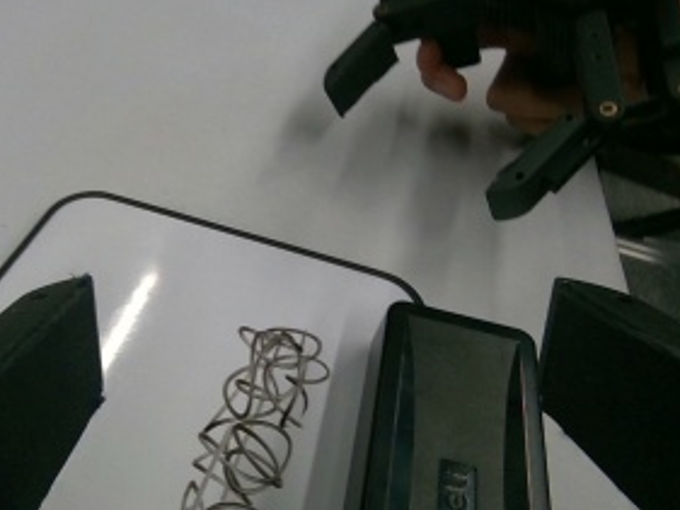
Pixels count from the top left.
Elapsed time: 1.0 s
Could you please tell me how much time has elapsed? The elapsed time is 1.0 s.
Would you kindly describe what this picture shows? A gripper's two dark jaws frame a block-shaped object on a white board with looping scribbles, while a hand and another dark gripper appear at the upper right.
Quick one: depth of the eraser located at (451,438)? Roughly is fine. Reply in plain English. That's 15 centimetres.
How far from the camera would you say the dark scribble located at (250,450) is? Roughly is fine. Reply in plain English. 16 centimetres or so.
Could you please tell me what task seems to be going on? Erasing a whiteboard
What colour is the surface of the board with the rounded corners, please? The board's surface is white.
